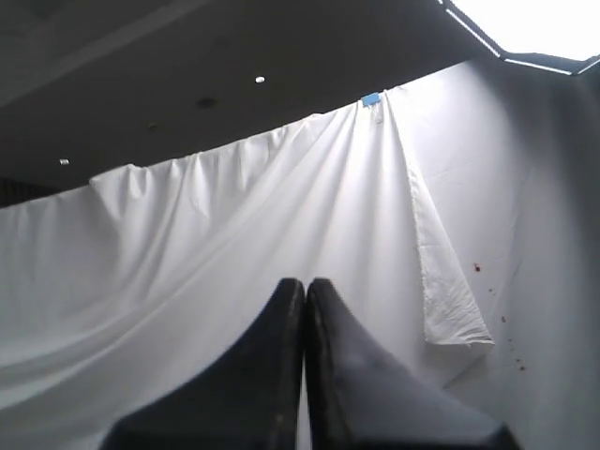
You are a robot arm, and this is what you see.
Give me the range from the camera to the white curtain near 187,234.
134.8 centimeters.
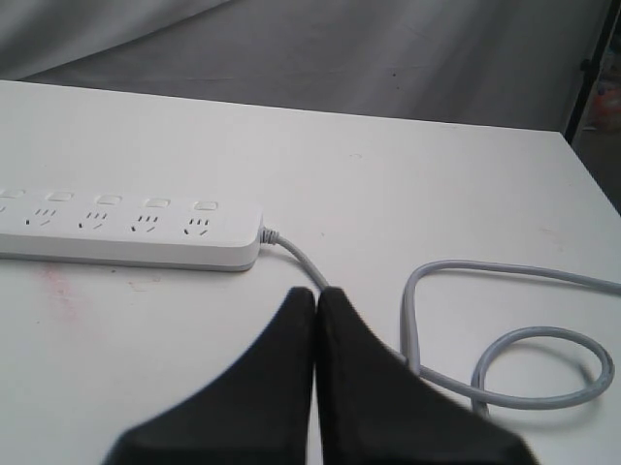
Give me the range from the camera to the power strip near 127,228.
38.8 centimeters.
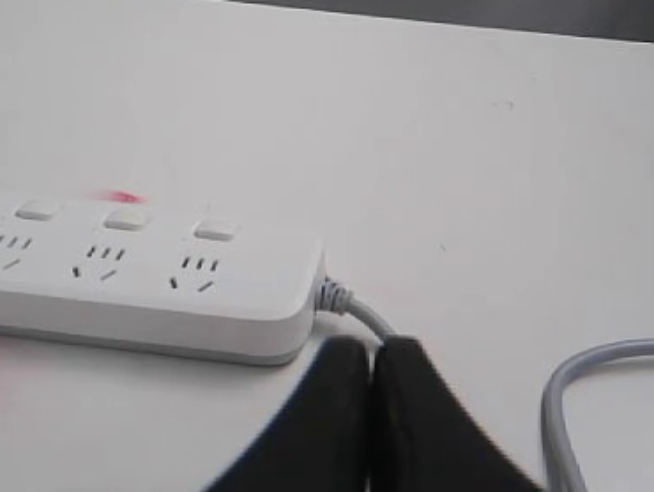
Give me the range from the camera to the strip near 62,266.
38.6 centimeters.
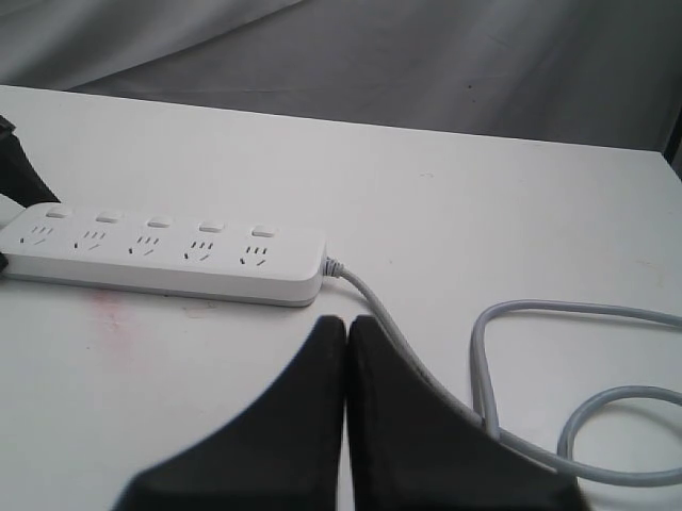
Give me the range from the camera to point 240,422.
7.3 centimeters.
